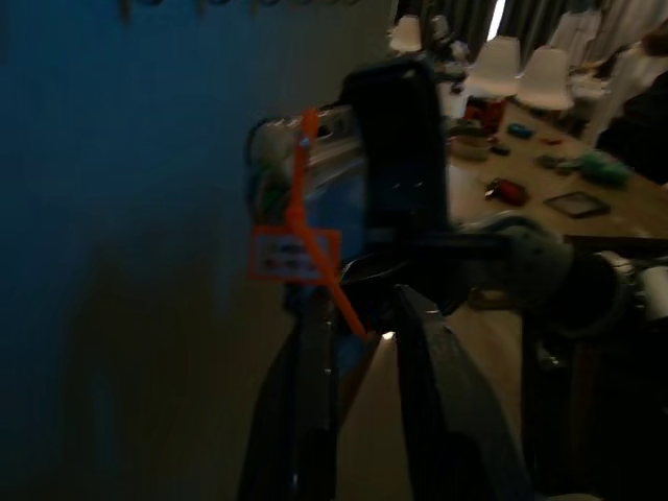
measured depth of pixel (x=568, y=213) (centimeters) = 82.3
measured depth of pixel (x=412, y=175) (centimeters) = 20.9
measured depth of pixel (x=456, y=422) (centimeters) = 6.7
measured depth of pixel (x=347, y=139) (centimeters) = 15.1
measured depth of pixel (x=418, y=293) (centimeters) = 10.1
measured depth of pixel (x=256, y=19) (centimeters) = 22.5
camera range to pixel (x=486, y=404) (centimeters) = 7.1
